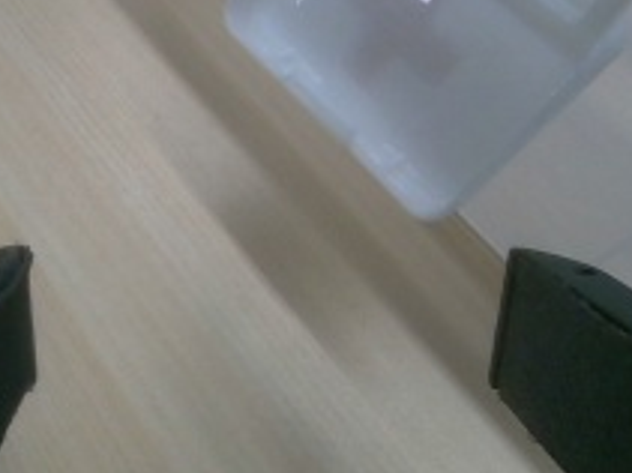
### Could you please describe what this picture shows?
A blurry close view from between two dark gripper fingers shows a translucent, whitish plastic container at the top right, above a pale wood-grain surface.

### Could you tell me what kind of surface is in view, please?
A light wood-grain surface

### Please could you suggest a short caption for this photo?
Translucent plastic container near a gripper

### Point (462,193) closer than point (199,202)? Reply YES or NO.
YES

### What is the range offset of point (507,417) behind the point at (432,46), in cm?
Close to 4.5 cm.

